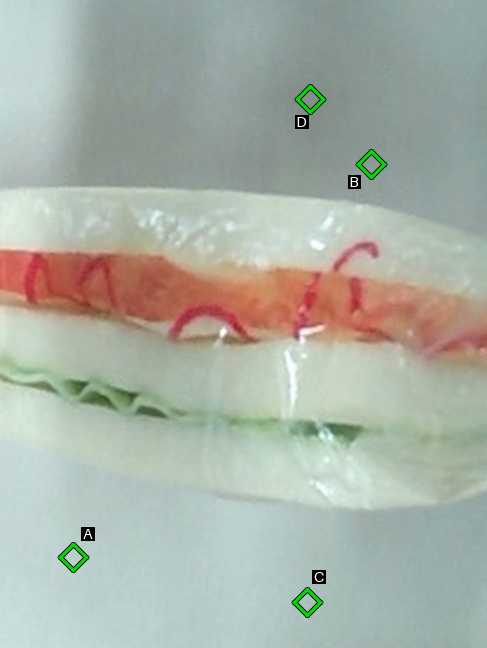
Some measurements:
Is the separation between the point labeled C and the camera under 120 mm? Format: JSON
{"value": false}

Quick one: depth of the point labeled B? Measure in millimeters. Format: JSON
{"value_mm": 260}

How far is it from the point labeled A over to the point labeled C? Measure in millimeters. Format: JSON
{"value_mm": 70}

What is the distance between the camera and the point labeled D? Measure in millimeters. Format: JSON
{"value_mm": 252}

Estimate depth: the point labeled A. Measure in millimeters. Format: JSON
{"value_mm": 238}

